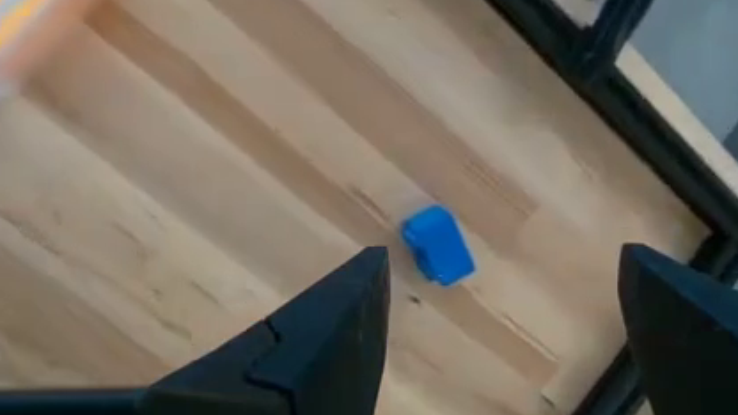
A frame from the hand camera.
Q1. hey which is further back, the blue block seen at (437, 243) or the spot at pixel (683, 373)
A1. the blue block seen at (437, 243)

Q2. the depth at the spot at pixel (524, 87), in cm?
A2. about 30.7 cm

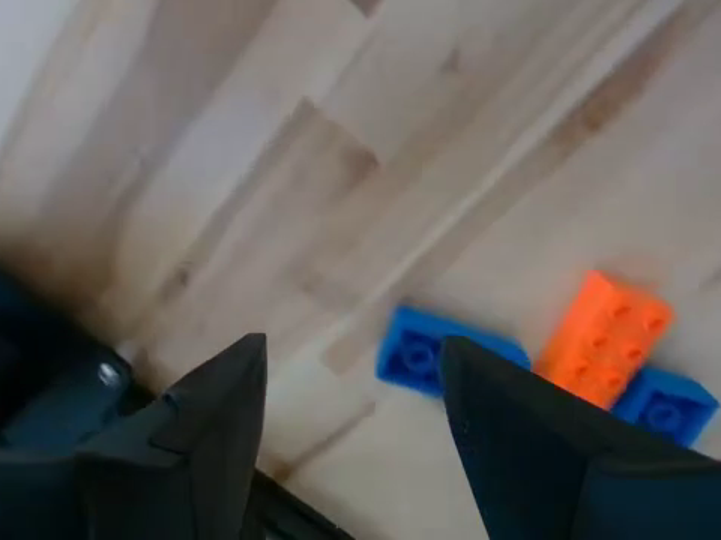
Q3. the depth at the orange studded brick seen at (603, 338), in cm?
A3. about 22.2 cm

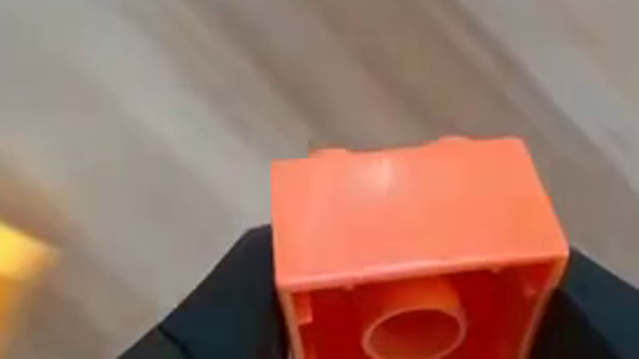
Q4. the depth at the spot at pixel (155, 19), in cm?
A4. about 18.0 cm

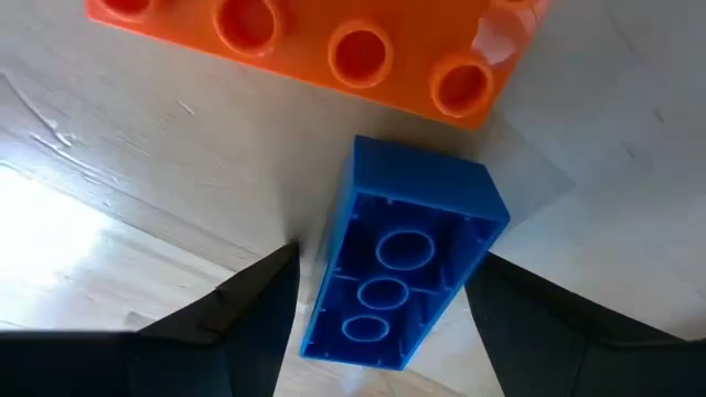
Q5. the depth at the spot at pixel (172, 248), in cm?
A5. about 11.3 cm

